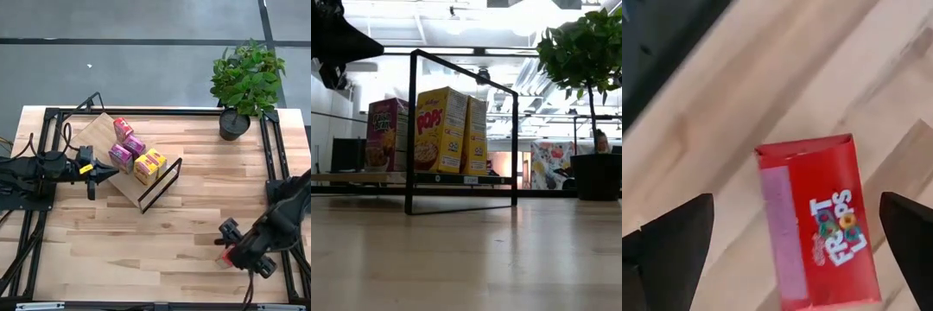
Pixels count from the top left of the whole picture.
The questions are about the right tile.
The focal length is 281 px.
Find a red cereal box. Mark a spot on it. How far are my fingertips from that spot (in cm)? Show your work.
Where the fingertips would meet: at (801, 204), depth ~ 10.9 cm
Red cereal box: at (818, 222), depth ~ 10.7 cm
Ahead = object depth - fingertip depth = 10.7 - 10.9 = -0.2 cm
Right of the fingertips ~ 0.6 cm
Down from the fingertips ~ 0.7 cm
Straight-line distance = sqrt(ahead**2 + right**2 + down**2) = sqrt((-0.2)**2 + 0.6**2 + 0.7**2) = 0.9 cm
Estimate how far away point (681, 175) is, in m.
0.239
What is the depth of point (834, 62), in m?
0.232
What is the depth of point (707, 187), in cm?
23.8
